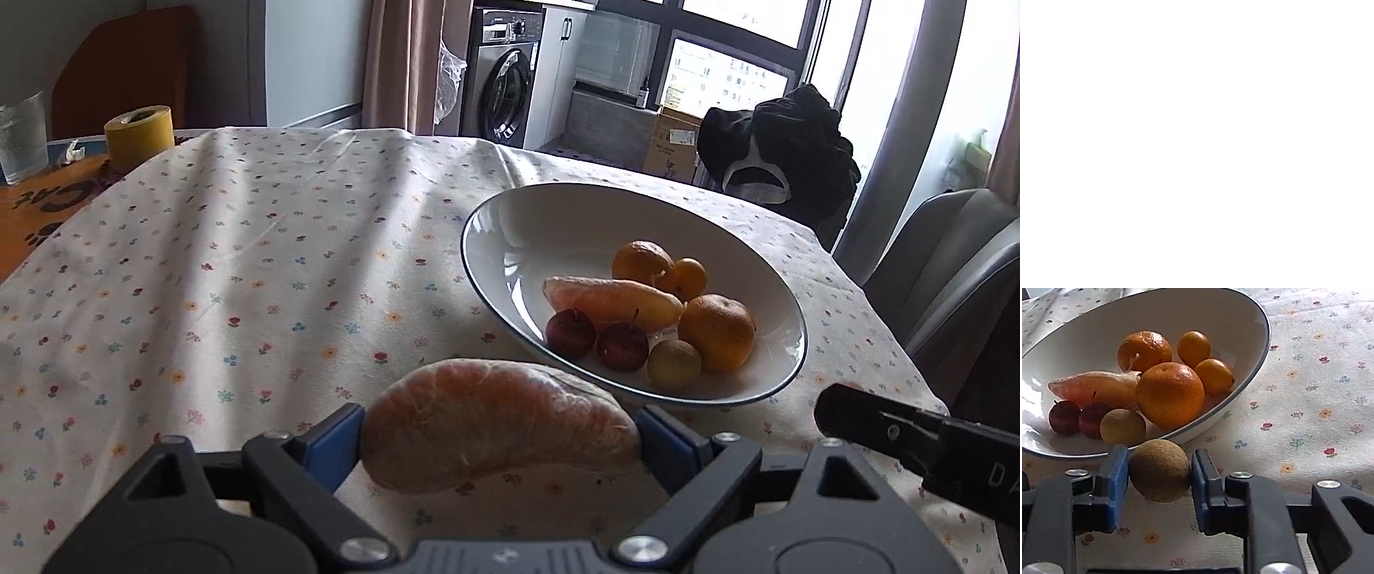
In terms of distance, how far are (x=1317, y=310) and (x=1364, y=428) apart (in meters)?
0.14

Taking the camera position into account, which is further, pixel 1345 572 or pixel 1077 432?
pixel 1077 432

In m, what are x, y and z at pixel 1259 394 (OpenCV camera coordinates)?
(0.041, -0.024, 0.270)

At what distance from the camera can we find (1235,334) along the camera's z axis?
0.29 m

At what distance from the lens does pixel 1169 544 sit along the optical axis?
20.1 centimetres

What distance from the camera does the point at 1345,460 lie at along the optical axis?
0.682 feet

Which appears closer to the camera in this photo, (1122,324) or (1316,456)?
(1316,456)

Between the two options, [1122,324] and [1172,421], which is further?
[1122,324]

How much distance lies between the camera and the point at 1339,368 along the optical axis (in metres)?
0.27

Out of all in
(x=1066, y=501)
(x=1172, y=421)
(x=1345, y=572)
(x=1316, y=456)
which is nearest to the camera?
(x=1345, y=572)

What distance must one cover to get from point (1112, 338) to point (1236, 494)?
0.901 feet

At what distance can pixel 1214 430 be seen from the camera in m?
0.25

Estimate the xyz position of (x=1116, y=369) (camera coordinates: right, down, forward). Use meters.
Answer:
(-0.067, -0.050, 0.327)

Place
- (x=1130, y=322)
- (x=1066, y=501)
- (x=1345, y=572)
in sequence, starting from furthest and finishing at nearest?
(x=1130, y=322) > (x=1066, y=501) > (x=1345, y=572)

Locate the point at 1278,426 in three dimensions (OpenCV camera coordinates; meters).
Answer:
(0.049, -0.002, 0.242)

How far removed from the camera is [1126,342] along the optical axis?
0.28 m

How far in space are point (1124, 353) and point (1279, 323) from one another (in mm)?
134

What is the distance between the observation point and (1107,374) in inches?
10.11

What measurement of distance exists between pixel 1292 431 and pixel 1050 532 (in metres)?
0.19

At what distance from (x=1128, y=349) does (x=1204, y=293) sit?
0.09 meters

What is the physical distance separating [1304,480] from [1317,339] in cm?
13.5

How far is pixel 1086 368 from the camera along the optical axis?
0.33 meters

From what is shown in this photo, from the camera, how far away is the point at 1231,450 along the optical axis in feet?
0.78
